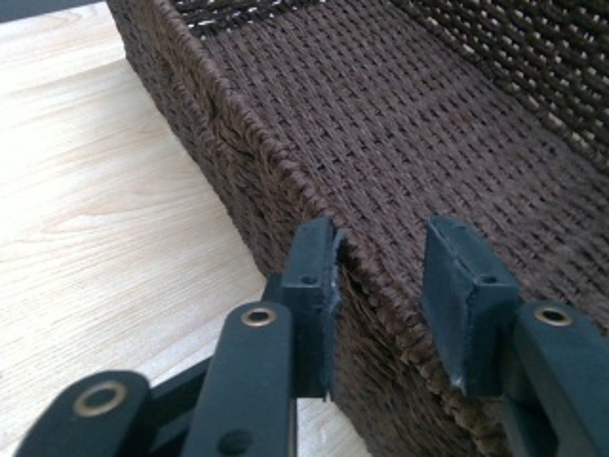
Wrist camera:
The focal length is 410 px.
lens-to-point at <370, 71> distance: 32.3 cm.
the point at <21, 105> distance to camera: 31.2 cm.
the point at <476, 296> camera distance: 7.2 cm.
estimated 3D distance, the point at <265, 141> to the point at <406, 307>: 7.7 cm.
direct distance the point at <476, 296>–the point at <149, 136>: 27.6 cm.
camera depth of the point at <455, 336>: 7.8 cm.
